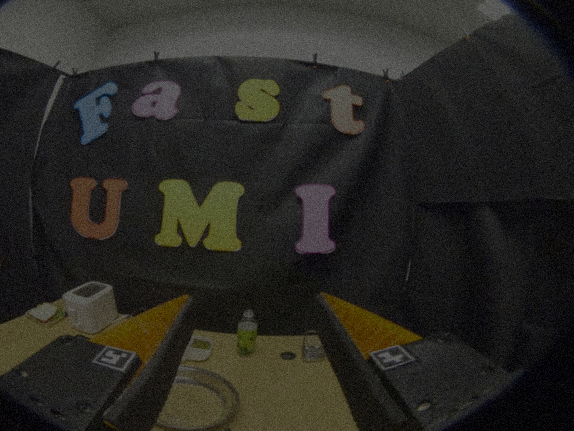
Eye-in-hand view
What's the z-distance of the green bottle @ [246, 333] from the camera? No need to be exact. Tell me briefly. Approximately 62 centimeters.
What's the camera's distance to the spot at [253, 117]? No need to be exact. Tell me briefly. The depth is 94 centimeters.
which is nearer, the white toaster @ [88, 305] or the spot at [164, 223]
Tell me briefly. I'd say the white toaster @ [88, 305].
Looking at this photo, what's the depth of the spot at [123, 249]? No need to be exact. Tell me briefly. The camera is 81 centimeters from the spot at [123, 249].
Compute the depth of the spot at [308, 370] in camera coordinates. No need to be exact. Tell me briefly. The depth is 60 centimeters.
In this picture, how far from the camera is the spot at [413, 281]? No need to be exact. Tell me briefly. Its depth is about 91 centimeters.
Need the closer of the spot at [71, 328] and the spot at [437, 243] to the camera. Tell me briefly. the spot at [71, 328]
